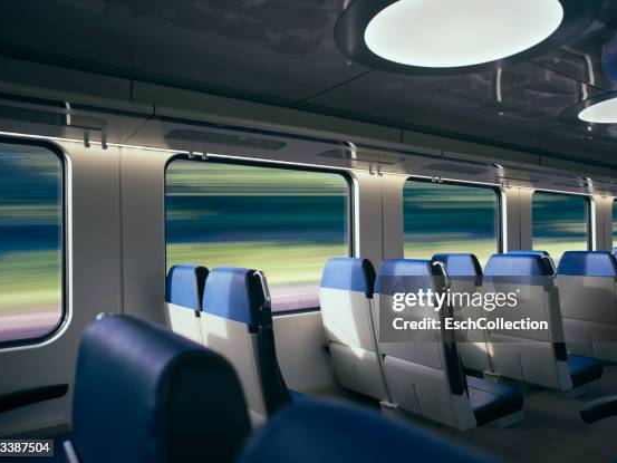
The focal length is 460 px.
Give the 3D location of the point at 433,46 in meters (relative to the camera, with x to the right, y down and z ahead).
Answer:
(0.65, -0.96, 2.38)

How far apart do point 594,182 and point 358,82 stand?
498cm

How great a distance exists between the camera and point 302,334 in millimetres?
4193

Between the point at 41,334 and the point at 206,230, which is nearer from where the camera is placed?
the point at 41,334

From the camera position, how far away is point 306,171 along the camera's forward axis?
470 cm

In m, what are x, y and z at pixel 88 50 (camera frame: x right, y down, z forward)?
(-1.24, -1.02, 2.63)

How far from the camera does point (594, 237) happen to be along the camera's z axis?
27.8 feet

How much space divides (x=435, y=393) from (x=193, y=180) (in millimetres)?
2583

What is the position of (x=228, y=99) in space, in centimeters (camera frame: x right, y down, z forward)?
(-59, -96, 338)

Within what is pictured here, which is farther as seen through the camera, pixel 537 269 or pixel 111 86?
pixel 537 269

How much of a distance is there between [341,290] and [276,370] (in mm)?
1274

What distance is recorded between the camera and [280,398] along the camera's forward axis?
7.46ft

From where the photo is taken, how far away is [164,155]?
3.63 m

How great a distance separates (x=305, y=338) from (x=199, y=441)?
11.8ft

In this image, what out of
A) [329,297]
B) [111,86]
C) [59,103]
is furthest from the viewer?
[329,297]

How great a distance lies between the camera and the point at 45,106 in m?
2.29

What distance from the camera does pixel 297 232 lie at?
484 cm

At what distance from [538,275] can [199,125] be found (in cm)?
279

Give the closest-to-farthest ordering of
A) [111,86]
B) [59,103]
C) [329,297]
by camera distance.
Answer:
[59,103], [111,86], [329,297]

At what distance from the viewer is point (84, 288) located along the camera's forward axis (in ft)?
10.7

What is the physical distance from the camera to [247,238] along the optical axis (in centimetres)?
445

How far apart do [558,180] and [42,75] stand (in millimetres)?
5848
